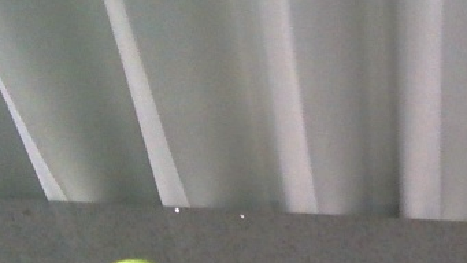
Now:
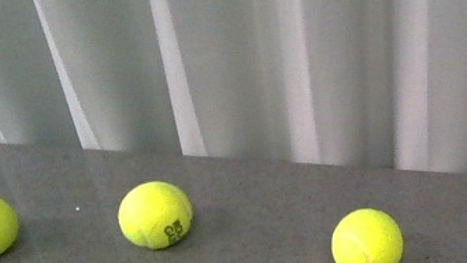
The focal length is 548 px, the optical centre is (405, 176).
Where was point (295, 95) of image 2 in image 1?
[287, 139]
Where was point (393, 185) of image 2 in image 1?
[403, 240]
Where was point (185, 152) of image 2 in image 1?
[164, 202]
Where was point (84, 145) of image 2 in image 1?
[48, 197]
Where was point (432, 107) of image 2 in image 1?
[445, 152]
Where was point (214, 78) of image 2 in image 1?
[194, 123]
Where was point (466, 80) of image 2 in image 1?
out of view
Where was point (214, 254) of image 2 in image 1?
out of view
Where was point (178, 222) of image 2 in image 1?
out of view
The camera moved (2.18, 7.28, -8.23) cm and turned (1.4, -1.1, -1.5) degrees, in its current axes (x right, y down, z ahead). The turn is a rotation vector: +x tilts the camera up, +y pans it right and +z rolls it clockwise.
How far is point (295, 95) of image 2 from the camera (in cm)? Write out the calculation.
Match in image 1: (287, 139)
Lens distortion: small
With the camera's turn undone = (287, 139) rotated by (-1.4, 1.1, 1.5) degrees = (299, 150)
Shift in y = 150 - 95 = 55 px
Pixels from centre = 150 - 176 = -26 px
Depth = (focal length * move down - pixels from centre * move ahead) / shift = (548 * 7.28 - (-26) * (-8.23)) / 55 = (3989.44 - 213.98) / 55 = 3775.46 / 55 = 68.6 cm
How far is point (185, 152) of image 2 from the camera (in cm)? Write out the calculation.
Match in image 1: (164, 202)
Lens distortion: small
With the camera's turn undone = (164, 202) rotated by (-1.4, 1.1, 1.5) degrees = (175, 209)
Shift in y = 209 - 152 = 57 px
Pixels from centre = 209 - 176 = 33 px
Depth = (focal length * move down - pixels from centre * move ahead) / shift = (548 * 7.28 - 33 * (-8.23)) / 57 = (3989.44 - (-271.59)) / 57 = 4261.03 / 57 = 74.8 cm
